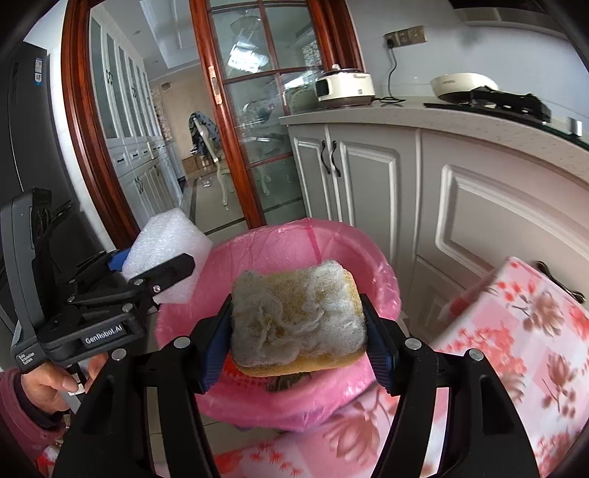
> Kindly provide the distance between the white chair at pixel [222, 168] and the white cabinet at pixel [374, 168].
81 inches
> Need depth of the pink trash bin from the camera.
5 inches
